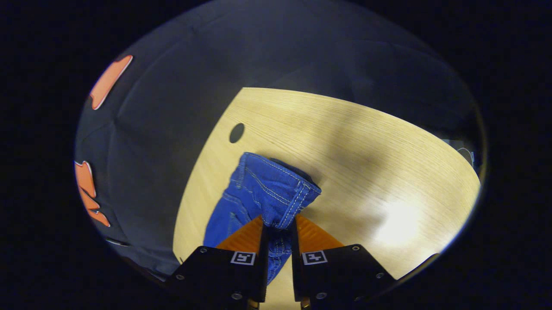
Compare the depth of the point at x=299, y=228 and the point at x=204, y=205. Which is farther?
the point at x=204, y=205

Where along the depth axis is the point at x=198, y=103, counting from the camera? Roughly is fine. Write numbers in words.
three hundred eight millimetres

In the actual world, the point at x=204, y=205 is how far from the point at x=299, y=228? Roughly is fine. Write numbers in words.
two hundred ninety-four millimetres

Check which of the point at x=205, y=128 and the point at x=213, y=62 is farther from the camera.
the point at x=205, y=128

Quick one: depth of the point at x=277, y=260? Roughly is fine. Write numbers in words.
one hundred twelve millimetres

